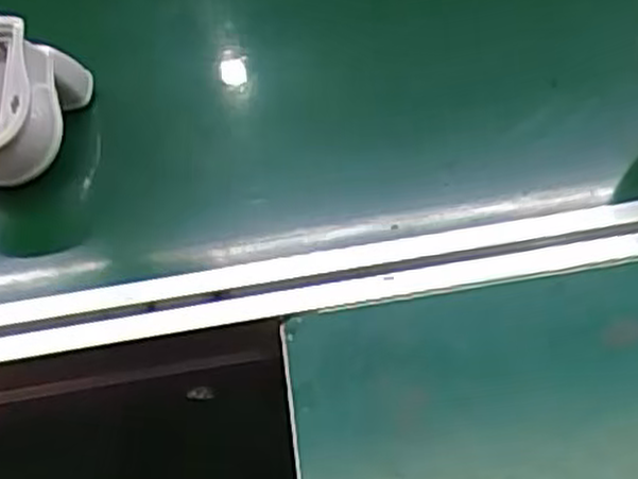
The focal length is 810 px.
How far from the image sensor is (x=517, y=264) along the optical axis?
43.0cm

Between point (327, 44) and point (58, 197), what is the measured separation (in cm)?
37.5

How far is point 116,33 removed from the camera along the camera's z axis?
0.844m

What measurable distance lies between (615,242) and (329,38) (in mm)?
458

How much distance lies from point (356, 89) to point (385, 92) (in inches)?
1.35

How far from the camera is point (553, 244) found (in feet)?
1.446

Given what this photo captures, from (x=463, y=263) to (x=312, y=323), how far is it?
8.8cm

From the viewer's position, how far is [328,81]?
902mm

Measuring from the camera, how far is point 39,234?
0.550m

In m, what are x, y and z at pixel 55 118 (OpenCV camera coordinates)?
(-0.170, -0.078, 0.527)

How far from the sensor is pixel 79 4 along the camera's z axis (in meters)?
0.795

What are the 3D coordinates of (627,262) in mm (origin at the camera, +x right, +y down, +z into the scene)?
(165, 12, 427)

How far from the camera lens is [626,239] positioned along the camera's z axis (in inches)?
17.13

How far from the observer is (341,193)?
108.2cm

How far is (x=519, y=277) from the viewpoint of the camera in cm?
42.1

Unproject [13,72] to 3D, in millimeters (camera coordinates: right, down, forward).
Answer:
(-179, -98, 479)
